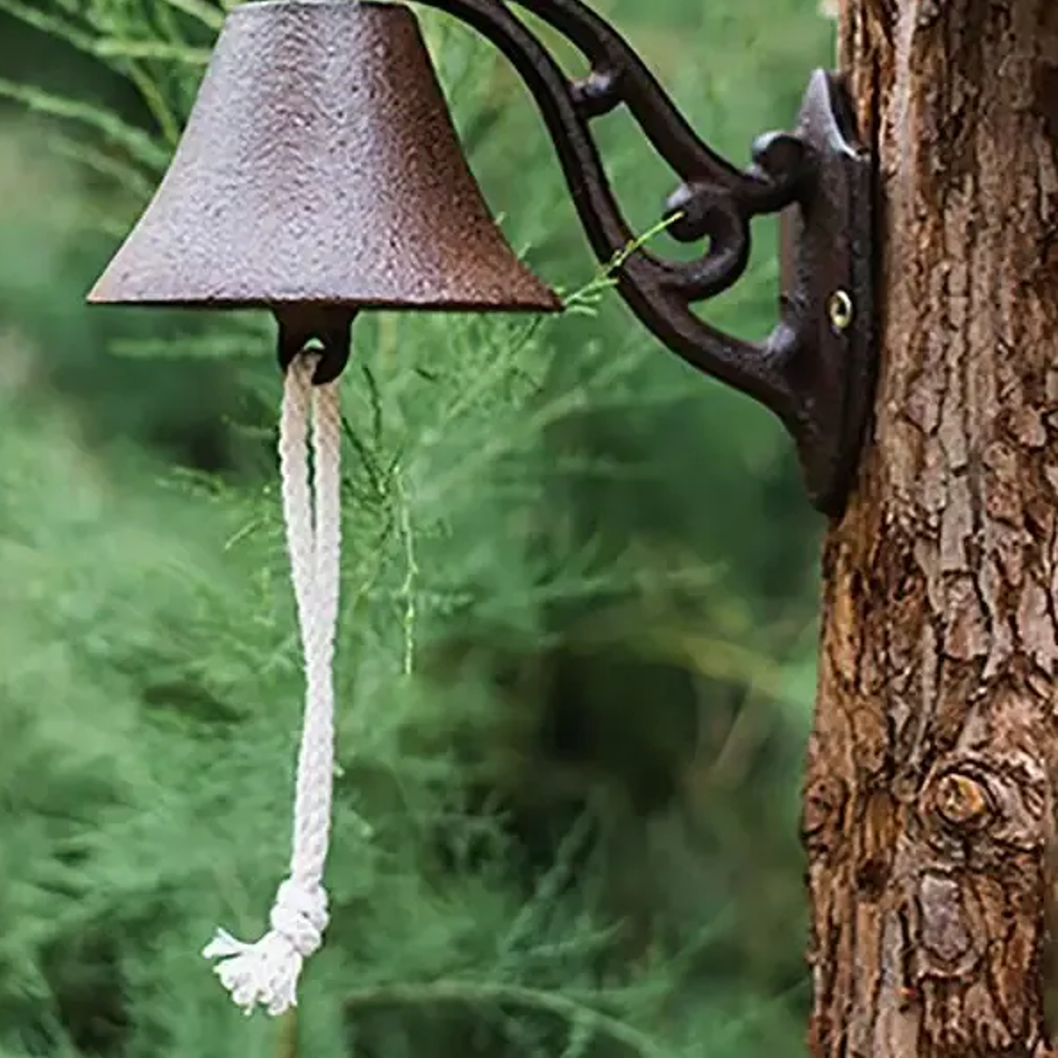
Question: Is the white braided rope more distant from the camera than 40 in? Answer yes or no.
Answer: No.

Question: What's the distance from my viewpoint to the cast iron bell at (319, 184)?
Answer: Maybe 32.1 in.

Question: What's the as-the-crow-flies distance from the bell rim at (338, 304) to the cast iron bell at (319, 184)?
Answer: Roughly 1.3 in in a straight line.

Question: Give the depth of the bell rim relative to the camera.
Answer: The camera is 31.5 in from the bell rim.

